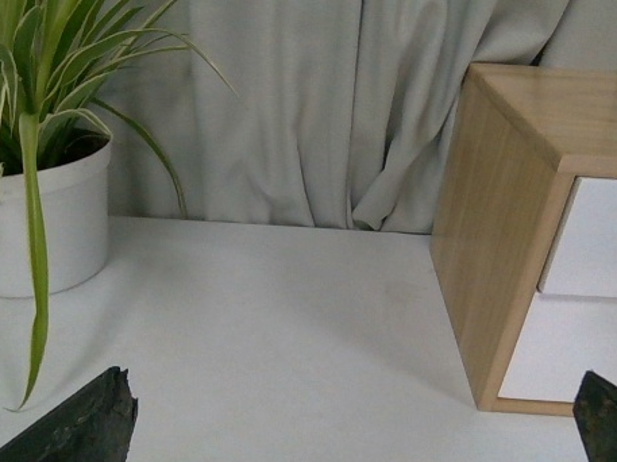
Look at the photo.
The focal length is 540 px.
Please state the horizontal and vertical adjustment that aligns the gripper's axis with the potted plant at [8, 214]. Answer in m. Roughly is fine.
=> left 0.25 metres; down 0.10 metres
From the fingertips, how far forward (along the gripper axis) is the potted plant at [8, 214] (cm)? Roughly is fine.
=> about 34 centimetres
